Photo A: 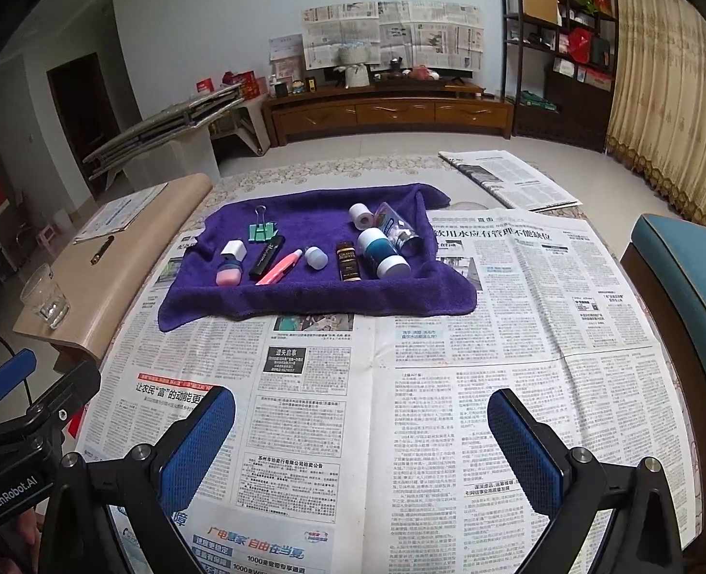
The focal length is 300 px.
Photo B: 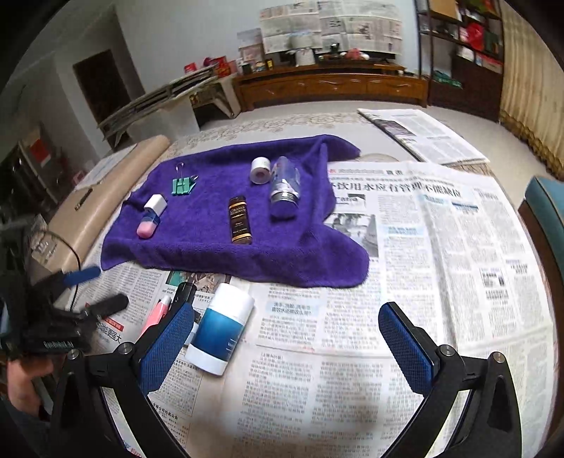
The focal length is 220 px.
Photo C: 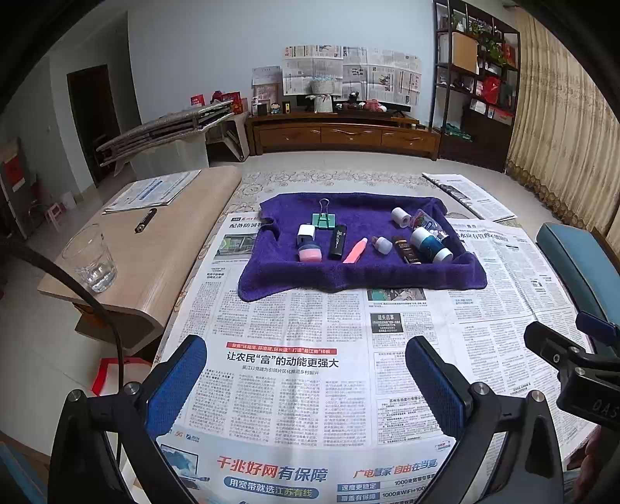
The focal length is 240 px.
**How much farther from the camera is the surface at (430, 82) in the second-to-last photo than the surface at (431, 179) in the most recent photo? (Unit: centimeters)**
68.1 centimetres

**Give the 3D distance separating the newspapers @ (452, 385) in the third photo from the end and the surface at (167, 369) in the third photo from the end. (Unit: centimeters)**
Roughly 31.7 centimetres

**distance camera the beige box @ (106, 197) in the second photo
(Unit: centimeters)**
Roughly 36.9 centimetres

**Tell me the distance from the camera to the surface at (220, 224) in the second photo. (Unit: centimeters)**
Roughly 26.8 centimetres

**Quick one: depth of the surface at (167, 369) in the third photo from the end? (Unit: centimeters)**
Roughly 29.6 centimetres

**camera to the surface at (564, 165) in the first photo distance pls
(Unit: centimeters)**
Roughly 154.8 centimetres

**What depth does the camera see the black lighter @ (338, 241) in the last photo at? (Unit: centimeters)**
Roughly 38.6 centimetres

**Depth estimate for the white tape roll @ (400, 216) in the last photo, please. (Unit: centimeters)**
Roughly 41.3 centimetres

